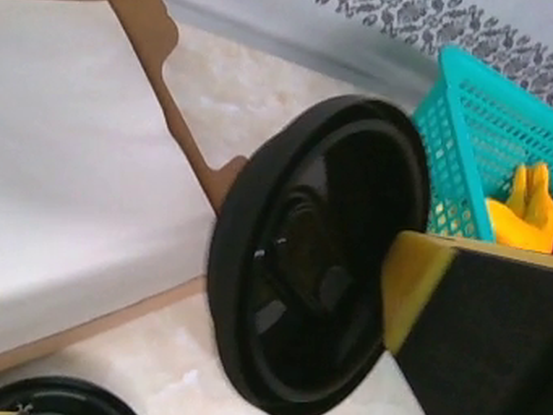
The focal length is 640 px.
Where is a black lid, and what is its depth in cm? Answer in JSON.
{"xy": [294, 252], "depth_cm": 18.8}
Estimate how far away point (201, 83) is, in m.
0.473
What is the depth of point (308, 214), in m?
0.190
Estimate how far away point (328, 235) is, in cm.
19.8
